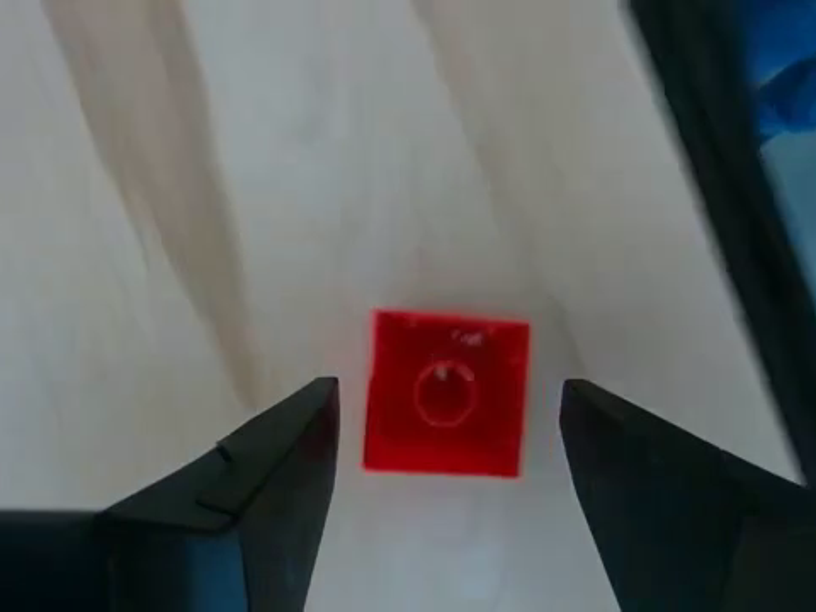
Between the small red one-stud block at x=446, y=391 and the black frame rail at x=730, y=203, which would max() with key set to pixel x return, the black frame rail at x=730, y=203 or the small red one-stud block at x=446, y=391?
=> the black frame rail
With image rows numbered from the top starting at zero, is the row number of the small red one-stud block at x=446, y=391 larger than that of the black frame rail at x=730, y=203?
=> yes
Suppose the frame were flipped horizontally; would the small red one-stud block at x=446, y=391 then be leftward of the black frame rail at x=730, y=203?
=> no
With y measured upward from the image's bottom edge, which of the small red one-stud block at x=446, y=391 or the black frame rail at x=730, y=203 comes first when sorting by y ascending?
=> the small red one-stud block
